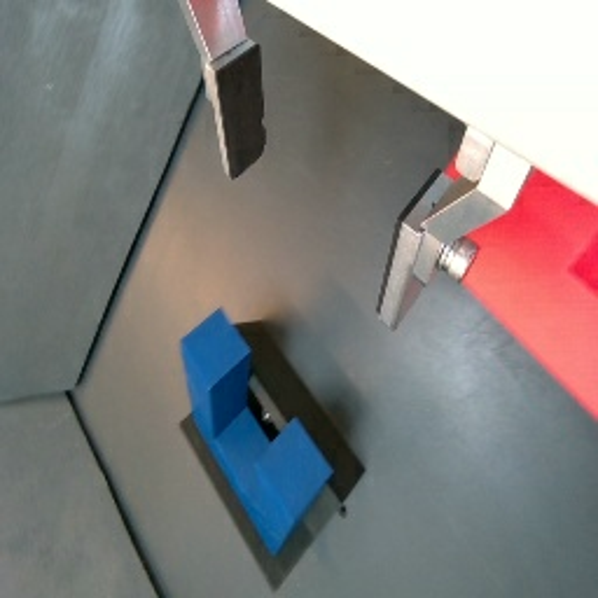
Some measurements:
| closer to camera (the surface at x=52, y=244 vs the surface at x=295, y=150) | surface at x=295, y=150 |
| closer to camera (the surface at x=251, y=466 vs the surface at x=251, y=571) | surface at x=251, y=466 |
| closer to camera (the surface at x=209, y=323 vs the surface at x=416, y=269) | surface at x=416, y=269 |
| distance camera to the surface at x=276, y=113 (inches) | 11.4 |
| distance the surface at x=251, y=466 to the surface at x=52, y=244 (inches) | 10.3 |
| point-to-point distance the surface at x=416, y=269–the surface at x=251, y=571 (inches) | 10.5 |
| d(the surface at x=276, y=113, the surface at x=295, y=150) (inches) | 1.2 |
